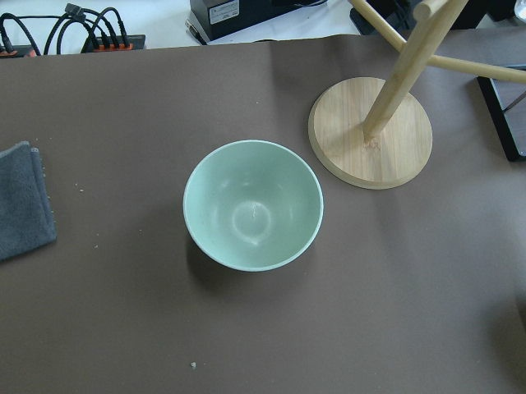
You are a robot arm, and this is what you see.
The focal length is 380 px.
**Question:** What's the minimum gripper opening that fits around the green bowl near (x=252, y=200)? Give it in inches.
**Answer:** Approx. 5.2 in

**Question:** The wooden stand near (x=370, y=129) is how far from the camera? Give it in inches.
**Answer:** Approx. 17.1 in

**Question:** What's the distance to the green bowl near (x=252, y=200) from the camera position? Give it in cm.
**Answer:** Approx. 40.9 cm

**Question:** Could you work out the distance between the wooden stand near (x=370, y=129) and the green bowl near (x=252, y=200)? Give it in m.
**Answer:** Approx. 0.158 m

